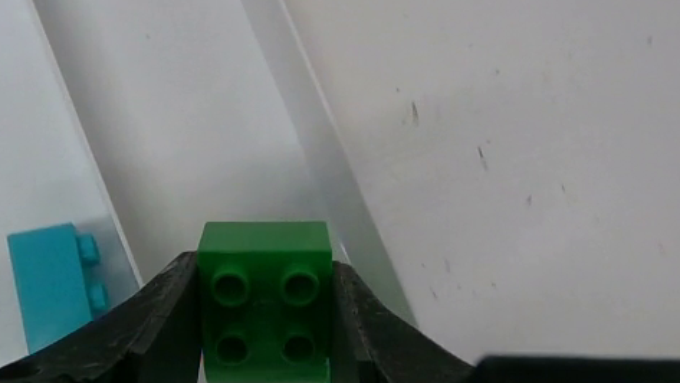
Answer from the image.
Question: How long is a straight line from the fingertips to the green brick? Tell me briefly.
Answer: Straight-line range from the fingertips to the green brick: 0.017 meters.

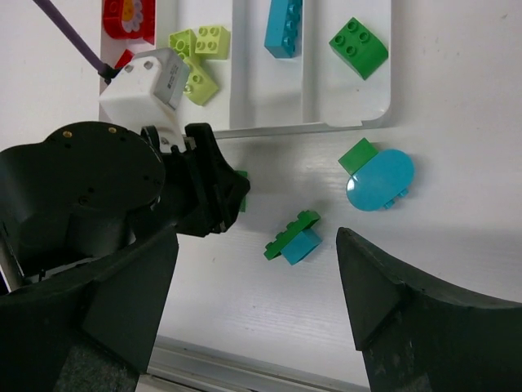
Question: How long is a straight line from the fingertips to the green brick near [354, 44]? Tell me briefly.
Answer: Straight-line range from the fingertips to the green brick near [354, 44]: 0.235 meters.

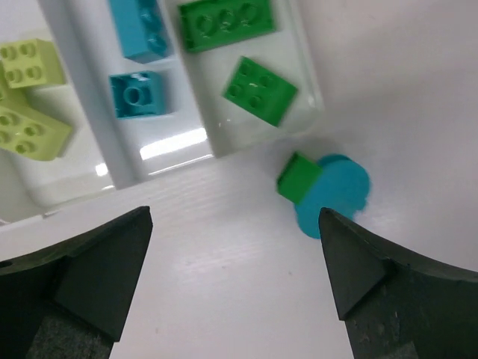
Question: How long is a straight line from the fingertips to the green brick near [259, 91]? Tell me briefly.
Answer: Straight-line range from the fingertips to the green brick near [259, 91]: 0.098 meters.

